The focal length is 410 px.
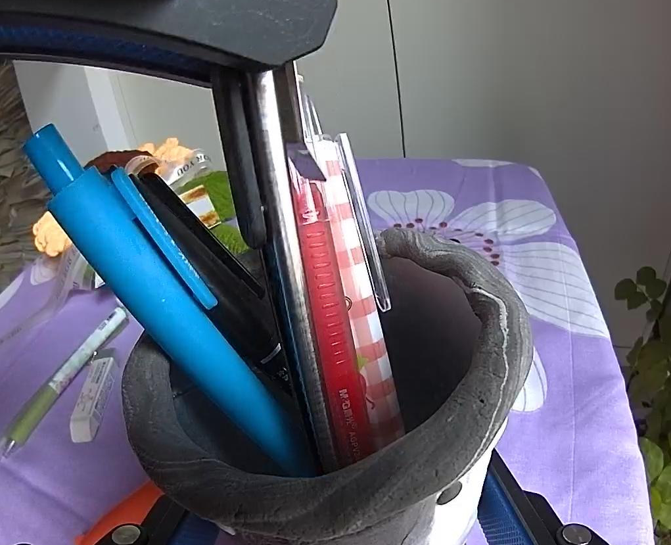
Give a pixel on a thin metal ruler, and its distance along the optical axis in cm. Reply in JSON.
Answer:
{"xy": [285, 266], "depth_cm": 7.3}

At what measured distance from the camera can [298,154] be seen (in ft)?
0.243

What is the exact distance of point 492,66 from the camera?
52.7 centimetres

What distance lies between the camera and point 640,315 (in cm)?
67.2

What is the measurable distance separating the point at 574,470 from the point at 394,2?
62.0 cm

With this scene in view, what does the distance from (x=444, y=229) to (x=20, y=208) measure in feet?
4.113

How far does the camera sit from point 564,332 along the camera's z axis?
0.187m

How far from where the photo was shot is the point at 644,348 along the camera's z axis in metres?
0.392

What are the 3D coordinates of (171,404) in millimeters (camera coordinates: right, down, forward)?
(-27, 21, 60)

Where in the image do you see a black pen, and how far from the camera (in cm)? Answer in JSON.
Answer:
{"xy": [219, 286], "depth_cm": 7.4}

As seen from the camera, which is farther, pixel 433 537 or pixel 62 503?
pixel 62 503

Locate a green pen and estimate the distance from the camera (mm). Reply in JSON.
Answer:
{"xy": [48, 398], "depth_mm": 194}

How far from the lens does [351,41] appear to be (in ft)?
1.835

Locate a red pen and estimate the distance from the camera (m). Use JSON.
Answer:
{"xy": [331, 319], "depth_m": 0.077}

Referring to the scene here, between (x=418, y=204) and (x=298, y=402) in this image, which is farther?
(x=418, y=204)

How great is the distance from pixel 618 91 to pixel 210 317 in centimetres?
68.6

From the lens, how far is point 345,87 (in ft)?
1.992

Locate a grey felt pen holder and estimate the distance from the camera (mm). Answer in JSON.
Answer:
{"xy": [390, 503], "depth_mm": 41}

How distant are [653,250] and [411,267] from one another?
30.32 inches

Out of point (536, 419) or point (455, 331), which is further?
point (536, 419)

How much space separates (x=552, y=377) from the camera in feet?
0.538

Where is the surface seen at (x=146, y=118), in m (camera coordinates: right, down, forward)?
(-0.370, -0.321, 0.706)

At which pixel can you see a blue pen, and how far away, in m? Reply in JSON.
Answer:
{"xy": [160, 306], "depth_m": 0.060}
